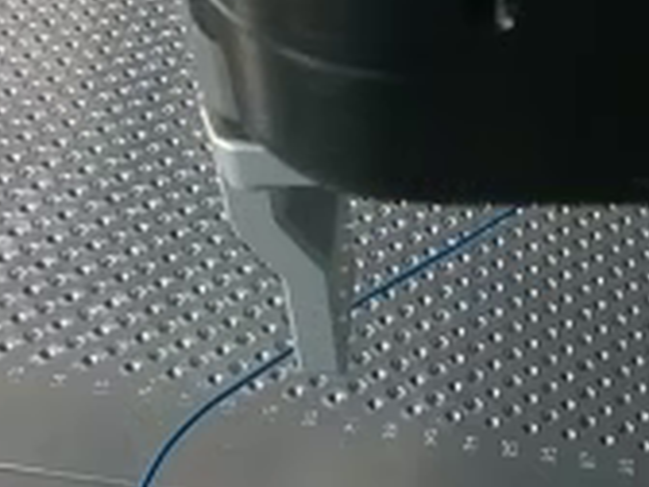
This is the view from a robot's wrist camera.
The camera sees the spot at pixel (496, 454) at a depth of 565 mm.
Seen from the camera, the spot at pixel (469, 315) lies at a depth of 637 mm.
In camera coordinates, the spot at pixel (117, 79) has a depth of 761 mm.
